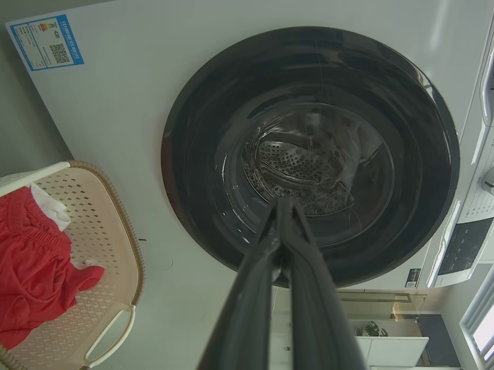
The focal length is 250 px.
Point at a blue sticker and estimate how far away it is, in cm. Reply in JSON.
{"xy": [45, 37], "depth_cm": 35.2}
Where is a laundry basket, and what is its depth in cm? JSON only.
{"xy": [58, 346], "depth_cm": 37.2}
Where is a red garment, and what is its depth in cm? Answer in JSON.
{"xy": [22, 281], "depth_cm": 33.8}
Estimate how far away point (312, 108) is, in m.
0.391
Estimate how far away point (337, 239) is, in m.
0.501
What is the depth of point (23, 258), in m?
0.343
